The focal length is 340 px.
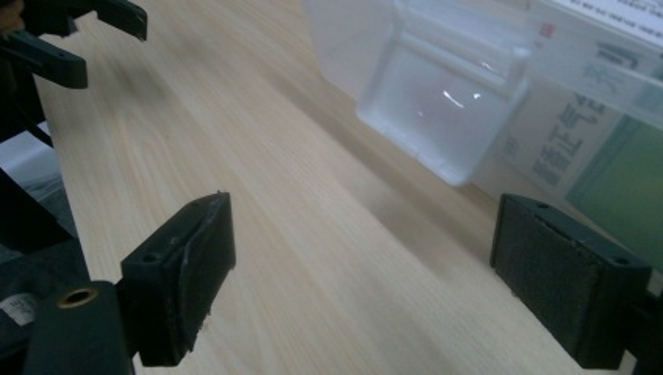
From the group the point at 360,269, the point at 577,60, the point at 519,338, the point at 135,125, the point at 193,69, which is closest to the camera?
the point at 577,60

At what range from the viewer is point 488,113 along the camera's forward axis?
0.127m

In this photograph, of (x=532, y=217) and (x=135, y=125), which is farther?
(x=135, y=125)

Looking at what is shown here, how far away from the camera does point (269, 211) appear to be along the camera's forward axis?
216 mm

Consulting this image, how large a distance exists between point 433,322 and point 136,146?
0.254 metres

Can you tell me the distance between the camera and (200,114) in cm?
28.1

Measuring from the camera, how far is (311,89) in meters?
0.273

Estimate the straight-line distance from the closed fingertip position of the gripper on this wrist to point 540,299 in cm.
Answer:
5.6

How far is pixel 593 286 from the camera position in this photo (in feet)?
0.213

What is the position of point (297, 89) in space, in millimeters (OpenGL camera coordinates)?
(-27, 79, -276)

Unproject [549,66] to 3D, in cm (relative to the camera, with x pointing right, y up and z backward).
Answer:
(9.0, 5.0, -13.9)

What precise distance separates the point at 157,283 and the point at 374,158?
0.176 m

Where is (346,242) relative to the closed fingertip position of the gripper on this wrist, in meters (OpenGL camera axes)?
(0.000, -0.025, -0.082)

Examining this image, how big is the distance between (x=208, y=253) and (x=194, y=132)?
215mm

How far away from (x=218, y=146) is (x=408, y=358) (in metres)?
0.192

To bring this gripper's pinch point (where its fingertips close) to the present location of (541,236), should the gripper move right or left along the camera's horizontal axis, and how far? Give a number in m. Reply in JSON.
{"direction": "right", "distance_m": 0.040}

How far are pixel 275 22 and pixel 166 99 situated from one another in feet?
0.433

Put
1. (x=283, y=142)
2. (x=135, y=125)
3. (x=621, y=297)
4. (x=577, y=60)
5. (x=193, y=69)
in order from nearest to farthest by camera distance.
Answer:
(x=621, y=297) → (x=577, y=60) → (x=283, y=142) → (x=135, y=125) → (x=193, y=69)

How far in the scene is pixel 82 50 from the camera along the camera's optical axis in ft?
1.241

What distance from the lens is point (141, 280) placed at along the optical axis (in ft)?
0.208

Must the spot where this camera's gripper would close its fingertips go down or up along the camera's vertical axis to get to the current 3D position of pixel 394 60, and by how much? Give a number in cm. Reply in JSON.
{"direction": "up", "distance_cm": 6.3}

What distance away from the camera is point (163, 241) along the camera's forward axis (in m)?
0.071

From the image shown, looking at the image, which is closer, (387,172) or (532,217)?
(532,217)

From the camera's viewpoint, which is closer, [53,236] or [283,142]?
[283,142]

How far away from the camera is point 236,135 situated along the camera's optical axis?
0.853 feet

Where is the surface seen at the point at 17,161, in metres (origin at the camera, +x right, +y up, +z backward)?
(-1.134, 0.092, -1.223)

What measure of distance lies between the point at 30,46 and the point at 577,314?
0.298m
